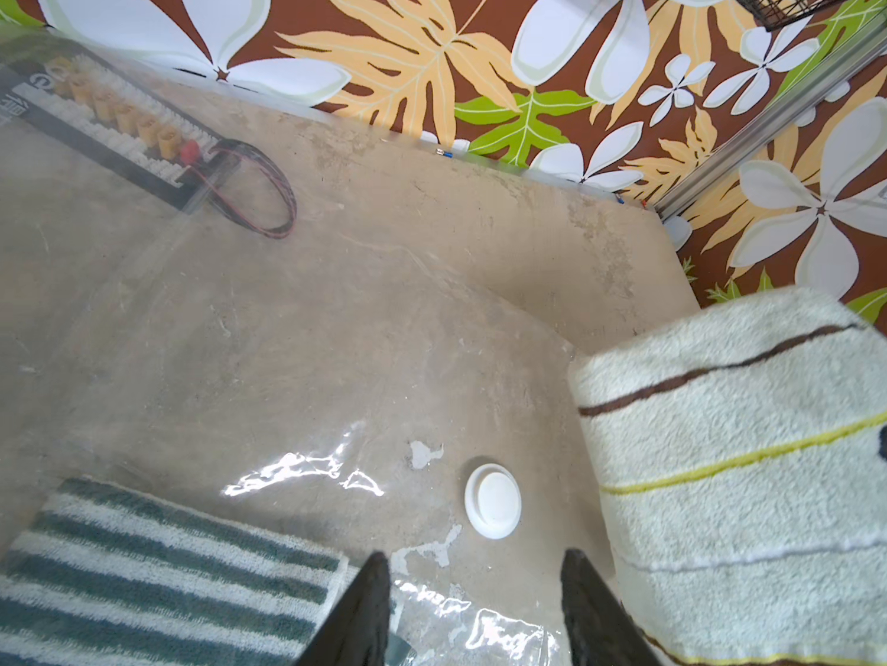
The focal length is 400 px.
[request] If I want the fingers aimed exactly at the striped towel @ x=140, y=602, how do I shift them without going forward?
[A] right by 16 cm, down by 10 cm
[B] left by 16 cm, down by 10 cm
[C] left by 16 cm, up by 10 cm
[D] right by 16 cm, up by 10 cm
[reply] B
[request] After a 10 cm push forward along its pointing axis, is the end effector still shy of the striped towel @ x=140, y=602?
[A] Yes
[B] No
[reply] B
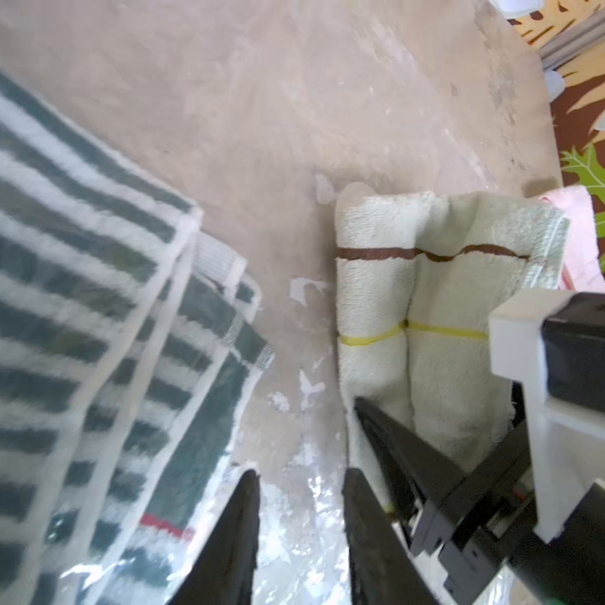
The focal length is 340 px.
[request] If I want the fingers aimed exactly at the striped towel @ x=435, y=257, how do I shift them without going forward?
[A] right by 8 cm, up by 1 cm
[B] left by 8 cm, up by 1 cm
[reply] A
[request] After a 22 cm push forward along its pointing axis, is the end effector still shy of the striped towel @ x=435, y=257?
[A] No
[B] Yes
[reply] A
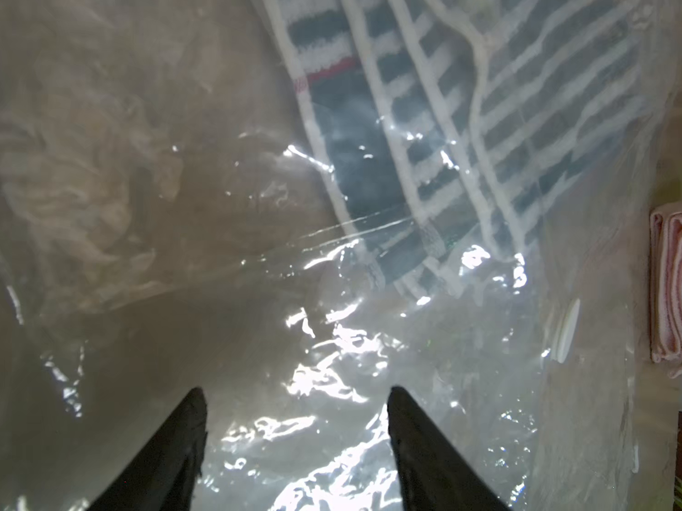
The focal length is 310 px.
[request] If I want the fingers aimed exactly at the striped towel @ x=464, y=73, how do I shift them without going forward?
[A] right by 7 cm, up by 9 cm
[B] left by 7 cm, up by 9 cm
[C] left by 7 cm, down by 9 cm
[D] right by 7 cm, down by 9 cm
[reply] A
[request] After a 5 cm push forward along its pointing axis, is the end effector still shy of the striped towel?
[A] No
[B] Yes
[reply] B
